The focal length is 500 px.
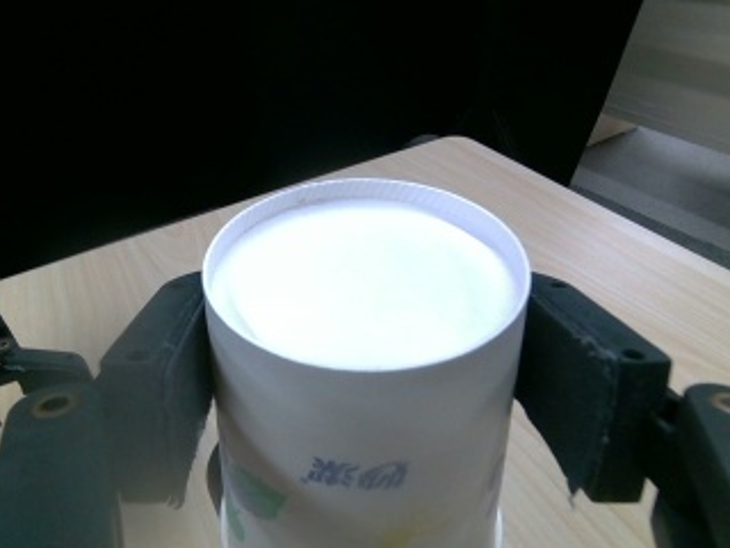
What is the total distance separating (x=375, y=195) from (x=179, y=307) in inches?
1.85

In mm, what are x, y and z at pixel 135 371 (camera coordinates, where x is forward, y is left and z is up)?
(65, 31, -13)

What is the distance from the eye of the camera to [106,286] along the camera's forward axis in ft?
1.290

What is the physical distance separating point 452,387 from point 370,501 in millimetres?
23

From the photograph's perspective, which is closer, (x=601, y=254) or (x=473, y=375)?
(x=473, y=375)

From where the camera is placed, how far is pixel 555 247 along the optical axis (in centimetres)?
42.1

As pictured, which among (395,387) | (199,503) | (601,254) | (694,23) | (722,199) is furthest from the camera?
(722,199)

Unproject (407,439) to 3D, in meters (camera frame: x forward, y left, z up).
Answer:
(0.072, -0.006, -0.024)

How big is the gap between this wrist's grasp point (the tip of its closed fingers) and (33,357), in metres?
0.168

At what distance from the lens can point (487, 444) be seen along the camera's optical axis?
0.273 feet

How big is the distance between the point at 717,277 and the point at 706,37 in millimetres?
1255

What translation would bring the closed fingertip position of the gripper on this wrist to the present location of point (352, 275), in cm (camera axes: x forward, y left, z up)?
(-2.8, 0.0, 0.6)

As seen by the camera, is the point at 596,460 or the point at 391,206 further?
the point at 391,206

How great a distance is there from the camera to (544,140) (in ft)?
4.459

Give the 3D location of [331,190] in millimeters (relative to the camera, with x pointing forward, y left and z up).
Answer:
(105, 7, 18)

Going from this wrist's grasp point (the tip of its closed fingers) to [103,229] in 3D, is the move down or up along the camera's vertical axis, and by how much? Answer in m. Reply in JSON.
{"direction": "up", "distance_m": 0.092}

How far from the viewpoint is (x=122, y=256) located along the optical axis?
424mm

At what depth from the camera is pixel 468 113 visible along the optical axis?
3.989ft

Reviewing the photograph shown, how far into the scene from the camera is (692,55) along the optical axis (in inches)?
53.50

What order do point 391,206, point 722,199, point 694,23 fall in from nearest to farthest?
point 391,206 → point 694,23 → point 722,199

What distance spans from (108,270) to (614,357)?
0.423m

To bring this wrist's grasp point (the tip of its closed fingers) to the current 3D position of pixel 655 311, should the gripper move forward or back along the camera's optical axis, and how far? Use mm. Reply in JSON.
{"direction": "forward", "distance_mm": 251}

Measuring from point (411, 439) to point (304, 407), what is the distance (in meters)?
0.016

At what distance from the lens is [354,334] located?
0.075 meters

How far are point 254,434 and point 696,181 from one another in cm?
211.1

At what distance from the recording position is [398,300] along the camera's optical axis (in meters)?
0.081

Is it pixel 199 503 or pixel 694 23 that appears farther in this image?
pixel 694 23
